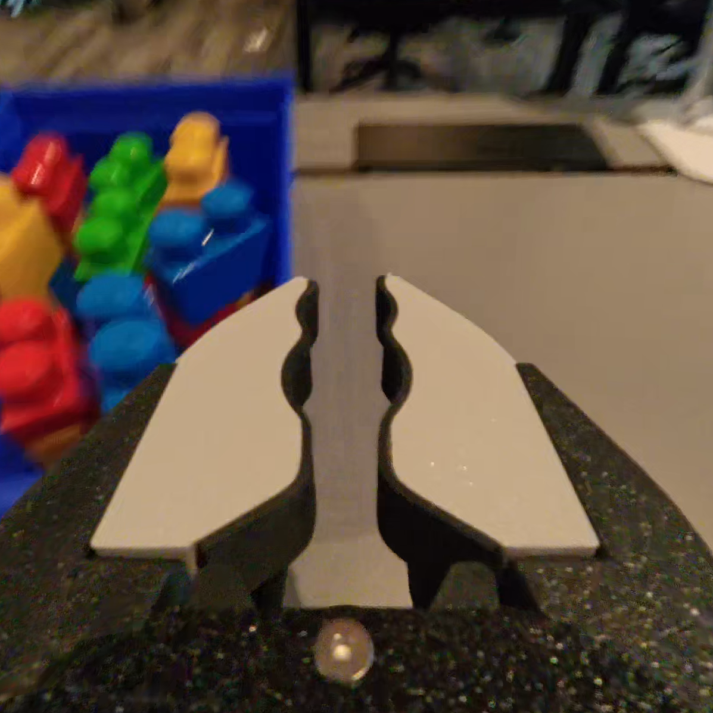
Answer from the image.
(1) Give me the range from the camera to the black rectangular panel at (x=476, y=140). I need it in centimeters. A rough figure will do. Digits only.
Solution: 49
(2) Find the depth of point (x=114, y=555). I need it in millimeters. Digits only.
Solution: 64
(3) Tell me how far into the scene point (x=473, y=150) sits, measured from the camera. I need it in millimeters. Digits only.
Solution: 475
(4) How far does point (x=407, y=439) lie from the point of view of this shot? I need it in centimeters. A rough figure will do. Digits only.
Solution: 8
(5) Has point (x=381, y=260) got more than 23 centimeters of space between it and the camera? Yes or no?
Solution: Yes.
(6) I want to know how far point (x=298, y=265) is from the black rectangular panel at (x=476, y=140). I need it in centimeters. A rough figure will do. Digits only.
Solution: 26
